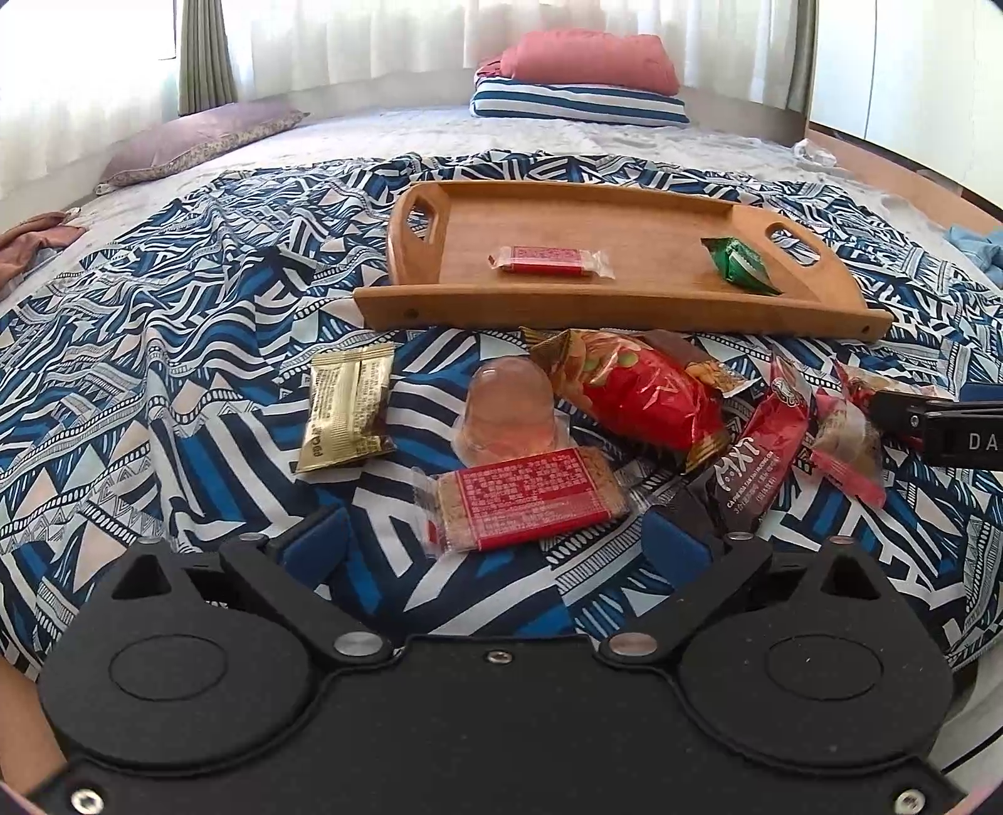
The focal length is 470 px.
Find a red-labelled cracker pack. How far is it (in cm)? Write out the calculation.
Position in the image: (527, 499)
Endpoints: (431, 519), (617, 479)
Span in the image = √((617 - 431)² + (519 - 479)²) = 190 px
Real span ≈ 6.9 cm
Depth = focal length · real span / span in the image = 470 · 6.9 / 190 = 17.1 cm
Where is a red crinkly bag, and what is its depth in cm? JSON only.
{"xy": [646, 395], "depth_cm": 16.8}
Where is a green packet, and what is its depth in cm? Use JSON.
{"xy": [740, 265], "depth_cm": 30.2}
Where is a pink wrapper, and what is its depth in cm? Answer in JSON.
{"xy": [847, 452], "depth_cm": 16.6}
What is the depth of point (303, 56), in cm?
129.5
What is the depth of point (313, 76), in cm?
135.5
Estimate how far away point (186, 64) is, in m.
1.054
